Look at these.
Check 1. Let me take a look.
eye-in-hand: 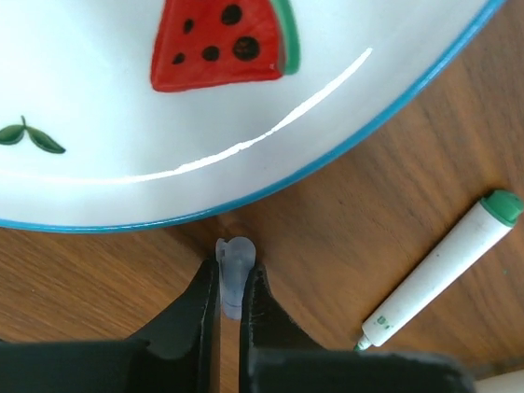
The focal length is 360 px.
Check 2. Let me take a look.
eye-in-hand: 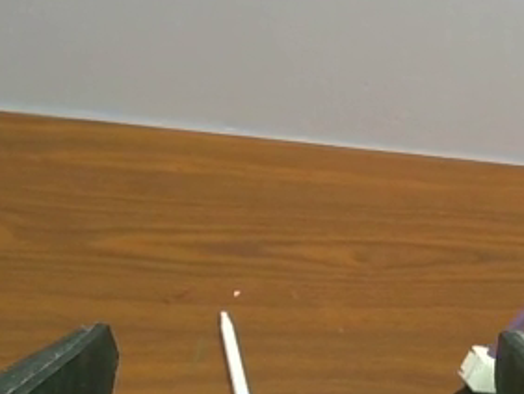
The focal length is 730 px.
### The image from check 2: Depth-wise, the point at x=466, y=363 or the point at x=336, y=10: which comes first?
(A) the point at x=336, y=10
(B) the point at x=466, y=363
(B) the point at x=466, y=363

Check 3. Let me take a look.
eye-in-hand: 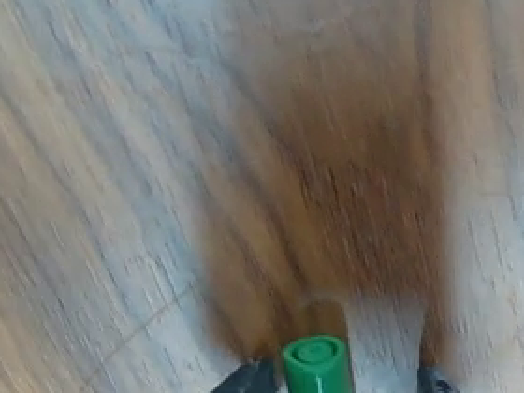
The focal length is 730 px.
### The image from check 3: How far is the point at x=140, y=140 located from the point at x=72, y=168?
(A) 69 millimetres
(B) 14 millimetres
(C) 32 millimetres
(B) 14 millimetres

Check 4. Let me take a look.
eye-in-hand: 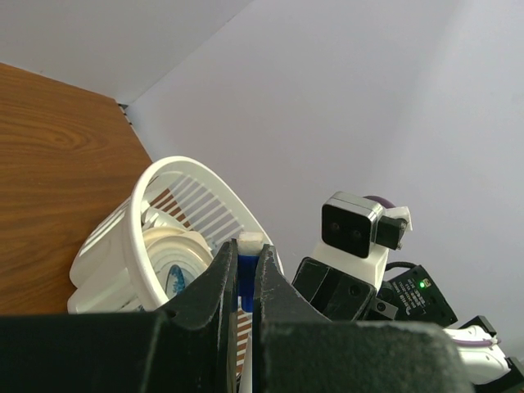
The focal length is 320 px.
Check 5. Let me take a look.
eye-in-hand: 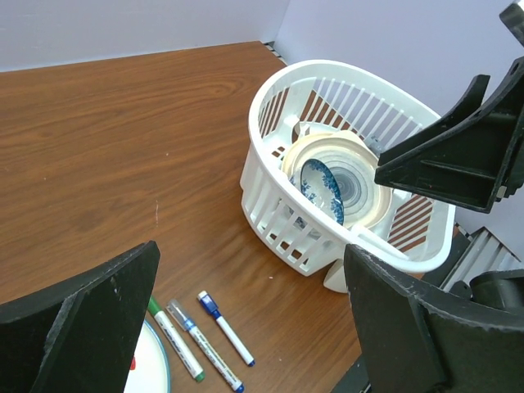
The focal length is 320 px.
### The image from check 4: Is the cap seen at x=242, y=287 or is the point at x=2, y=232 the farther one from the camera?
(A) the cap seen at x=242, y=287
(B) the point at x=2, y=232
(B) the point at x=2, y=232

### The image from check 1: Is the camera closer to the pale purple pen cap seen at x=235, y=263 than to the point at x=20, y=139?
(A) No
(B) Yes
(A) No

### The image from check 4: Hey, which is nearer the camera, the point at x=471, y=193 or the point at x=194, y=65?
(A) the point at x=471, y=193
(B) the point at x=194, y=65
(A) the point at x=471, y=193

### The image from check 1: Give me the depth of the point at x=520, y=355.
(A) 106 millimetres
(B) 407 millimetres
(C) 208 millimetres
(C) 208 millimetres

